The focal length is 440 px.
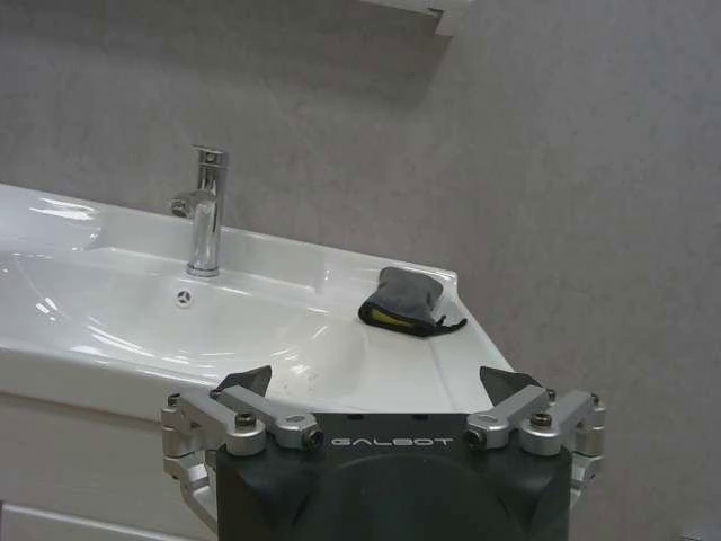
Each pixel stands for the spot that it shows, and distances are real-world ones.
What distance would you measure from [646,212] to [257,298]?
0.64 metres

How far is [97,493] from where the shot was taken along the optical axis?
1.042 feet

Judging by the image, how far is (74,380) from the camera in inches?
11.52

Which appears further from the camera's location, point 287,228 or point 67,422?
point 287,228

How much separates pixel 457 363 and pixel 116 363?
323mm

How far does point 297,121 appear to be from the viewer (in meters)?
0.71

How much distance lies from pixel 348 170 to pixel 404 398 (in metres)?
0.43

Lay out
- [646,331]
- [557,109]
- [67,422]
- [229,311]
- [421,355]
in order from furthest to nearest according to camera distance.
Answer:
[646,331] → [557,109] → [229,311] → [421,355] → [67,422]

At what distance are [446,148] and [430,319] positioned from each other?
29.7 centimetres

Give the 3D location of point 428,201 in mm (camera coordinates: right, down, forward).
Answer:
(121, -119, 726)

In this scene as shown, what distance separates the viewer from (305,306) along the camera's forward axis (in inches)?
25.28

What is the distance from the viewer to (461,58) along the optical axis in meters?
0.68

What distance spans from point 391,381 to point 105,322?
1.417 feet

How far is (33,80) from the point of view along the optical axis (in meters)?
0.71

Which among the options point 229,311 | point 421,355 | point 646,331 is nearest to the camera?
point 421,355

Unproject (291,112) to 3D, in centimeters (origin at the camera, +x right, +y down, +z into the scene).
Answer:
(-10.2, -25.9, 70.5)

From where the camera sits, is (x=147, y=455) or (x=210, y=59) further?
(x=210, y=59)

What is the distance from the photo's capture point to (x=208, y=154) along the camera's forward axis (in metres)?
0.63

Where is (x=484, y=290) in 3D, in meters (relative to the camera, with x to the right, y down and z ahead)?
(0.222, 0.029, 0.751)

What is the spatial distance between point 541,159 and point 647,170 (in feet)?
0.57

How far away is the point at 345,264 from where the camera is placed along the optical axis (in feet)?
2.35

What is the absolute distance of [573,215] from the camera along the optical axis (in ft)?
2.37

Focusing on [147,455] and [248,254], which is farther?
[248,254]
